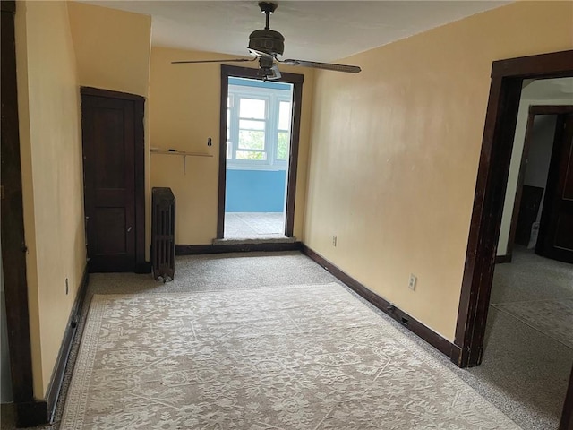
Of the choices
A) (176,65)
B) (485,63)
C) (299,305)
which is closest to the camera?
(485,63)

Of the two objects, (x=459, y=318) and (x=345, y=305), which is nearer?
(x=459, y=318)

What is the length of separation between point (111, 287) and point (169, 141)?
171 centimetres

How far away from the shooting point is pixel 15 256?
169 cm

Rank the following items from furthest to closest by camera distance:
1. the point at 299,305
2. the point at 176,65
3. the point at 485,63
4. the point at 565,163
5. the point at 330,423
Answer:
the point at 565,163 → the point at 176,65 → the point at 299,305 → the point at 485,63 → the point at 330,423

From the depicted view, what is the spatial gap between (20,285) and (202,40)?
2839 mm

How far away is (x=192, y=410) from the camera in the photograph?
6.64 ft

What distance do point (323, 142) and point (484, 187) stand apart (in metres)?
2.37

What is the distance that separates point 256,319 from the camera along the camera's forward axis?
310cm

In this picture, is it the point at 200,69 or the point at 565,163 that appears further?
the point at 565,163

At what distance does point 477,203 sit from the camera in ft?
8.16

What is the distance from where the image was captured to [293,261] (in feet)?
15.6

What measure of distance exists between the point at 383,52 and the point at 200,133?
2148mm

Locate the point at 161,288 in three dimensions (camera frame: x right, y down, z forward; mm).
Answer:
(-1121, 655, 3641)

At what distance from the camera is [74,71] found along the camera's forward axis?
3172 millimetres

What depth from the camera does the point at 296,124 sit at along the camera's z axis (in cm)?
488

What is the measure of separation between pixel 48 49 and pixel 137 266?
2.26 m

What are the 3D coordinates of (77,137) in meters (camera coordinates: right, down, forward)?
(-1.71, -0.63, 3.32)

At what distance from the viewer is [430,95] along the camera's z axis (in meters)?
2.89

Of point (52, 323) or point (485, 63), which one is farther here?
point (485, 63)

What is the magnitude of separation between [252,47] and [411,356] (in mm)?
2247

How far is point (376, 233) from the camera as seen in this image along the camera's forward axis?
356 centimetres

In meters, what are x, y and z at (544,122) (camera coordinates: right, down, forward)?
(3.72, -1.34, 5.85)
